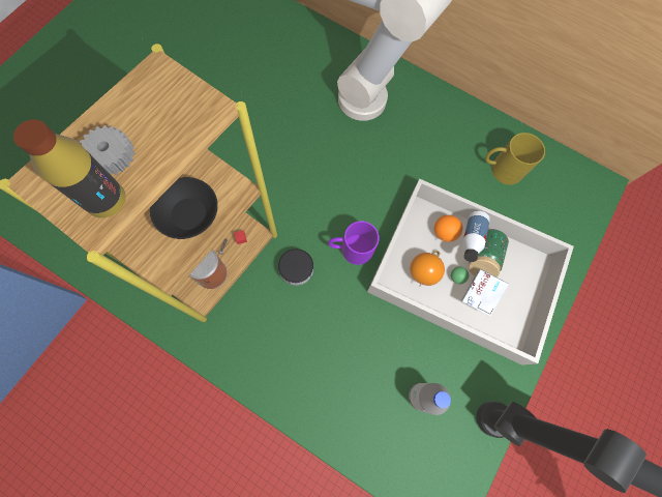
The bottle at [475, 235] lies at roughly 95.4 centimeters from the camera.
Seen from the camera, of the can at [296, 266] and the gear at [109, 148] the further one is the can.
The 3D distance between the can at [296, 266] and the bottle at [475, 235] comes to 42.0 centimeters.
Relative to the camera, the surface at [224, 76] sits at a depth of 119.8 centimeters.
